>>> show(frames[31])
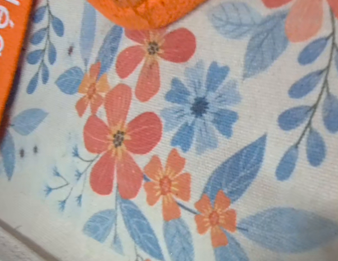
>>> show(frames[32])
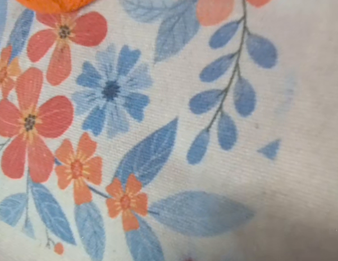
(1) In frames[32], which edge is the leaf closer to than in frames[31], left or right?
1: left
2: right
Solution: 1
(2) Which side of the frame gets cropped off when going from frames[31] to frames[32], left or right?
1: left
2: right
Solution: 1
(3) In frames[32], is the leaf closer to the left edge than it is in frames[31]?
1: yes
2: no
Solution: 1
